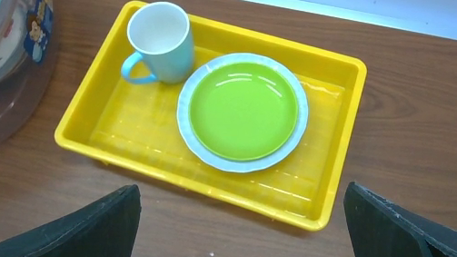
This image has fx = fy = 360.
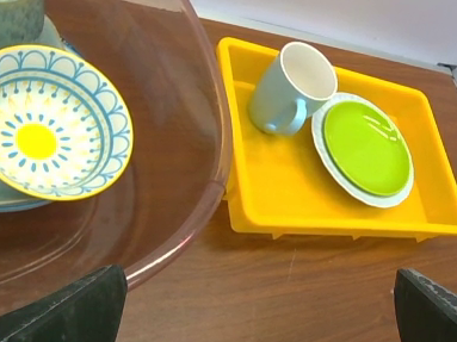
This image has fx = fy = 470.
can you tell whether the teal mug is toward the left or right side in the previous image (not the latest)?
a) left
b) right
a)
